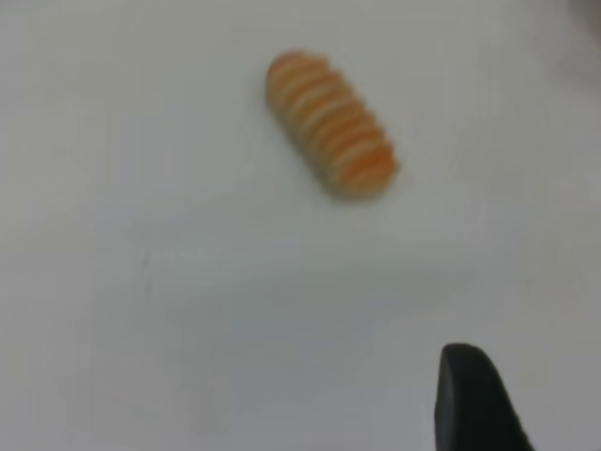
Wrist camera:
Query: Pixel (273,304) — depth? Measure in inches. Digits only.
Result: 19.1
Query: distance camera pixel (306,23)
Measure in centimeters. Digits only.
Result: 61.6
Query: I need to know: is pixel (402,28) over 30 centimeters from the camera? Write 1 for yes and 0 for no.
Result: 1
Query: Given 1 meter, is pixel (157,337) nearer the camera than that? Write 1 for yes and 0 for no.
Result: 1
